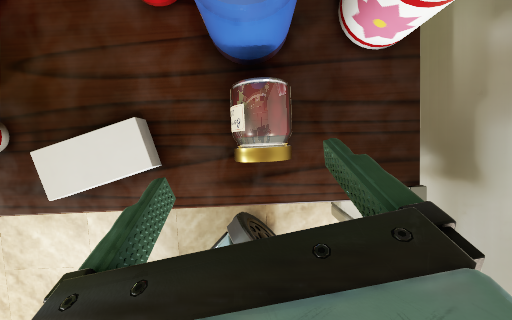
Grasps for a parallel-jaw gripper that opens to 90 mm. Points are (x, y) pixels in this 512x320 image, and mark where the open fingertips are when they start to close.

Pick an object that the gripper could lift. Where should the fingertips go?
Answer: [[224, 112], [297, 108]]

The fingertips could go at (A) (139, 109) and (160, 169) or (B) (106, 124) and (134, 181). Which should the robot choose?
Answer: B

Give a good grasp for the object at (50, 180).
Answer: [[91, 128], [113, 188]]

